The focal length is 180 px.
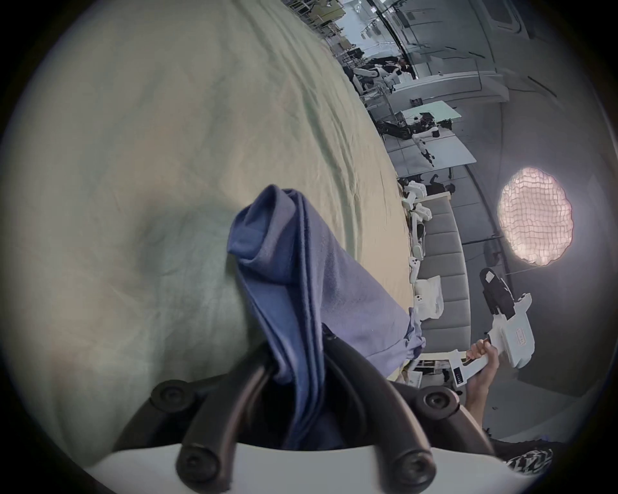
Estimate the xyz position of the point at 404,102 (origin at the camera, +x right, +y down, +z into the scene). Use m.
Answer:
(2.719, -4.172, 3.649)

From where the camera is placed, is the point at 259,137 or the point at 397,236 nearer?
the point at 259,137

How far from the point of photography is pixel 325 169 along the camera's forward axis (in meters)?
0.19

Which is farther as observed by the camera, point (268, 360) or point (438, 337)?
point (438, 337)

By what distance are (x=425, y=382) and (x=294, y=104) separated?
4704 millimetres

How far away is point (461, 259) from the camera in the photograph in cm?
92.5

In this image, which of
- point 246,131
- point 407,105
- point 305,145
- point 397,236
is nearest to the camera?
point 246,131

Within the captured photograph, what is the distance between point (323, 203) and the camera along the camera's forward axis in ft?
0.57

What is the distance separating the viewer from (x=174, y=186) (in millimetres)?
66

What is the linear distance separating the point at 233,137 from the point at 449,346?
4.163 feet

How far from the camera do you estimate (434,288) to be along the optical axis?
91.5 centimetres

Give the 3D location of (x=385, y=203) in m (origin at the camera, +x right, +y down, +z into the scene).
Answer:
(0.212, -0.123, 0.470)

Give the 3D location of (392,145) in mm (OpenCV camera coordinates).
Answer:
(1747, -2143, 3184)

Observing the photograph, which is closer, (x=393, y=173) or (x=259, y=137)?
(x=259, y=137)

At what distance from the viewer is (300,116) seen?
16.1 cm

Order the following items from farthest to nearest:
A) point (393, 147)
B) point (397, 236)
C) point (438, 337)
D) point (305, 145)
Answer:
point (393, 147) > point (438, 337) > point (397, 236) > point (305, 145)

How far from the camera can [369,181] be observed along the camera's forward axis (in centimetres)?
34.4

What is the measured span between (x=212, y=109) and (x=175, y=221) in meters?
0.07

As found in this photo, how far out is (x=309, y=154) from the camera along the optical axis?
0.545 feet

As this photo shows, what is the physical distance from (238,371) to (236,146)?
121mm

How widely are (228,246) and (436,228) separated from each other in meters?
1.41

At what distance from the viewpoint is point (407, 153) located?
281.6 cm

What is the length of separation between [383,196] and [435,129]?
254.8 centimetres
